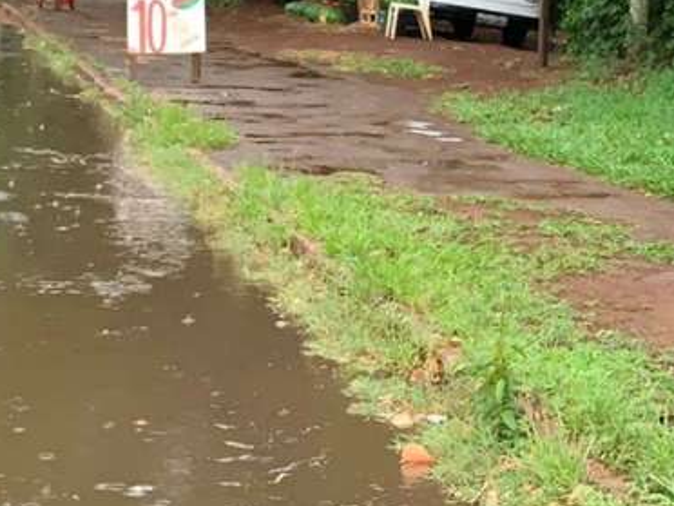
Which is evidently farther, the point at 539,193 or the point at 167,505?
the point at 539,193

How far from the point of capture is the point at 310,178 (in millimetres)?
11137

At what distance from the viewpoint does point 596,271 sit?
27.8 feet

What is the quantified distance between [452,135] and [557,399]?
8474 millimetres

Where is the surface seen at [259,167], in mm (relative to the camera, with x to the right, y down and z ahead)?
(-580, -641, 11403)

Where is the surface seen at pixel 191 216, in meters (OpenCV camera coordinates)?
(-0.99, -0.25, 10.29)

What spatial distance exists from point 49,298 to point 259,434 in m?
2.26

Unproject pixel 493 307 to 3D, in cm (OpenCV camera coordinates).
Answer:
(78, 27, 757)

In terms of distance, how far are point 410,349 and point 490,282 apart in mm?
1177

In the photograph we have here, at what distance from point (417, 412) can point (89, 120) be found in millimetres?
8913

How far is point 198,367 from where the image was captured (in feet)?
22.6

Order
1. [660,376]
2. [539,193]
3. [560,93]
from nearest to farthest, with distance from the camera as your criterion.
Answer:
1. [660,376]
2. [539,193]
3. [560,93]

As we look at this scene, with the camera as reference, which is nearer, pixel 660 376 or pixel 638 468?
pixel 638 468

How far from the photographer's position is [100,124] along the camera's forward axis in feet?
47.4

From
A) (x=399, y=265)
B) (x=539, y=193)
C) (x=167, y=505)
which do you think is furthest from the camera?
(x=539, y=193)

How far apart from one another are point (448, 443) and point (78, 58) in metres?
14.2

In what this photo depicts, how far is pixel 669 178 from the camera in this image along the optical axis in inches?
446

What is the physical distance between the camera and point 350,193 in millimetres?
10536

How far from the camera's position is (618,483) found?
5.37m

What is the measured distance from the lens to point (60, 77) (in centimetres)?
1813

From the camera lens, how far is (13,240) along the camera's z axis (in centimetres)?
922

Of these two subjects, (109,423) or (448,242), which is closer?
(109,423)

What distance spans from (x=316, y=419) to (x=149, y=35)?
10409 mm
